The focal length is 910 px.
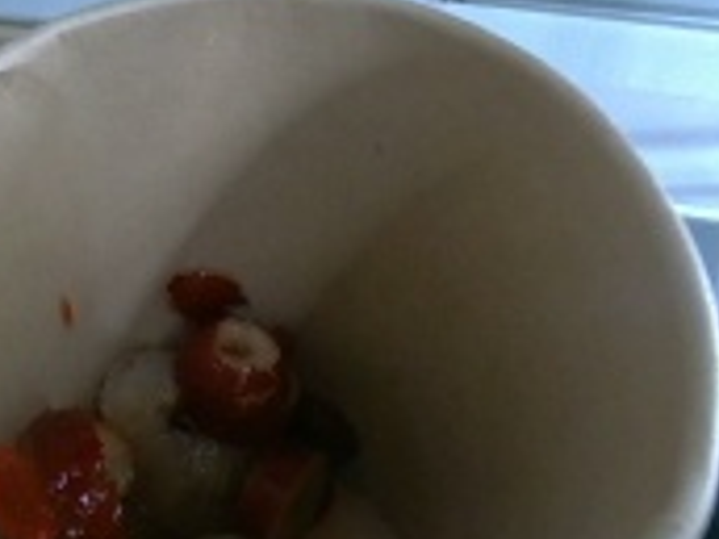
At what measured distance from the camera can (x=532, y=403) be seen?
10.1 centimetres

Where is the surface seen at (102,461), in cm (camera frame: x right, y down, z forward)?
(-2.9, 2.2, 9.9)

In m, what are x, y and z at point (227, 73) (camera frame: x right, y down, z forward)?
(-0.015, -0.022, 0.103)

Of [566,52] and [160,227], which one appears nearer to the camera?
[160,227]

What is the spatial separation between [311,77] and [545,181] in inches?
1.10

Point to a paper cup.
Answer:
(282, 357)

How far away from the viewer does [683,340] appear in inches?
3.19

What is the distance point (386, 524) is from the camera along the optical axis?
0.14m

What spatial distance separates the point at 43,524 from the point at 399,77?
0.197 ft

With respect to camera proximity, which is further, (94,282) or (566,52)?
(566,52)

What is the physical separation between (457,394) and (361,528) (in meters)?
0.03

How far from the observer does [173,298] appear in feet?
0.43

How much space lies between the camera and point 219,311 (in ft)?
0.44

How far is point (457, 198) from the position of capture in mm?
107

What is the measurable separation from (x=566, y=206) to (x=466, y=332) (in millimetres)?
25

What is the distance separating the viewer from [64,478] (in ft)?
0.31

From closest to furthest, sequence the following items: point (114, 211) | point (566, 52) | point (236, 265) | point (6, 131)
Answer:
point (6, 131), point (114, 211), point (236, 265), point (566, 52)

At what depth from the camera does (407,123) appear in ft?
0.34
